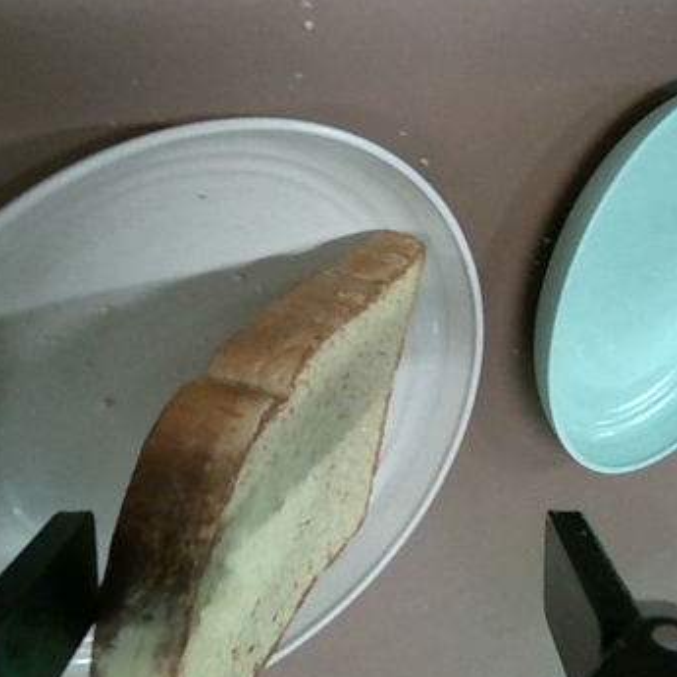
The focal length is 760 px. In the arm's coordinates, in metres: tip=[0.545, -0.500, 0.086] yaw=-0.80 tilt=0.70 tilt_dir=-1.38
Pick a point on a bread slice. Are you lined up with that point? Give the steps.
Bread slice: pixel (258, 462)
Spot straight below the gripper: (278, 474)
Offset right in the picture: about -0.007 m
Offset up in the picture: about 0.013 m
Picture right, in the arm's axes = (cos(yaw), sin(yaw)) = (cos(-0.80), sin(-0.80)) = (0.697, -0.717)
Picture up, in the arm's axes = (-sin(yaw), cos(yaw)) = (0.717, 0.697)
Move = offset right * picture right + offset up * picture up = -0.007 * (0.697, -0.717) + 0.013 * (0.717, 0.697) = (0.004, 0.014) m
Goal = tip + move = (0.545, -0.500) + (0.004, 0.014) = (0.549, -0.486) m
Distance to move = sqrt(0.004^2 + 0.014^2) = 0.015 m
Lined up (within 0.02 m)? 0.015 < 0.02, so yes
